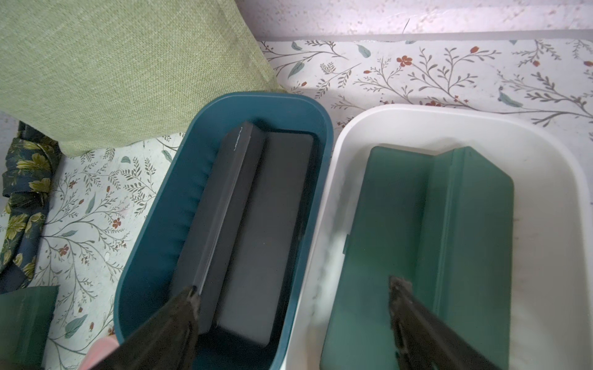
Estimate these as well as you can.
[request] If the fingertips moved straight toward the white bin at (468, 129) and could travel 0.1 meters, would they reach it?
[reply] nope
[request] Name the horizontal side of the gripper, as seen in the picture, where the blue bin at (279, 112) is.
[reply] left
